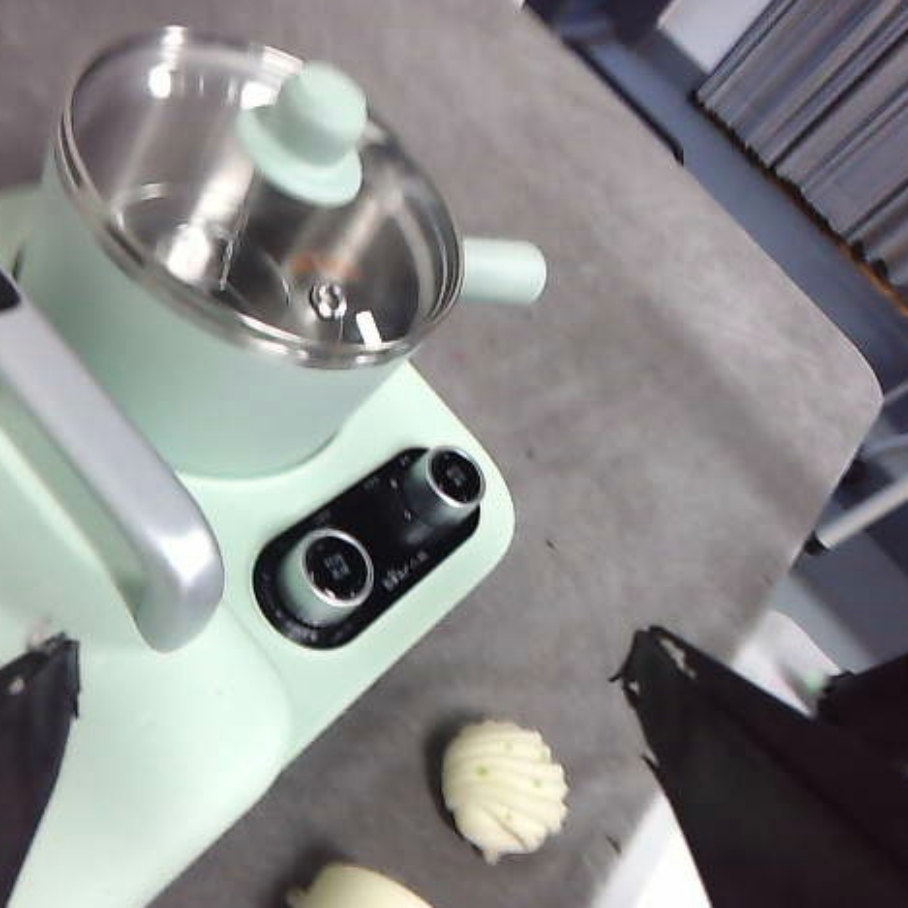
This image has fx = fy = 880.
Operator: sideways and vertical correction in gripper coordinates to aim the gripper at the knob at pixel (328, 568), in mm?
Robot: 12 mm left, 87 mm down
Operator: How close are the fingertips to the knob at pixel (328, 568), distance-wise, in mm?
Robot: approx 208 mm
